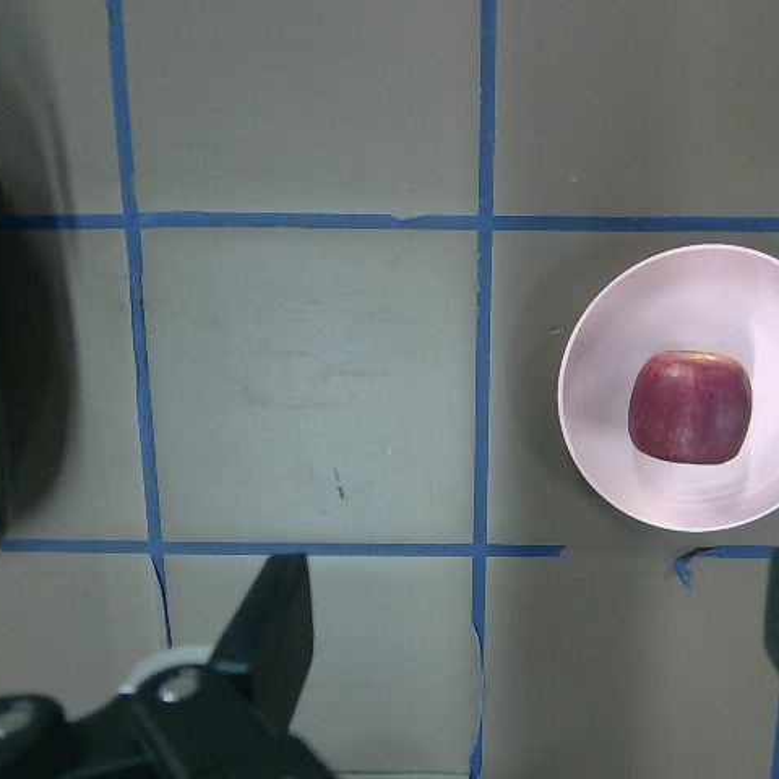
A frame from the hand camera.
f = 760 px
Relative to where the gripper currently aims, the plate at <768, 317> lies 6.8 inches to the right and 0.5 inches up.
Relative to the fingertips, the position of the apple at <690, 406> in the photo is higher.
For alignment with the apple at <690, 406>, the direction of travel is right.
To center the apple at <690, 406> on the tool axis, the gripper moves 4.2 inches to the right and 1.4 inches down.
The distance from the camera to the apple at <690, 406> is 18.0 inches.
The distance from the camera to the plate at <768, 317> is 20.0 inches.
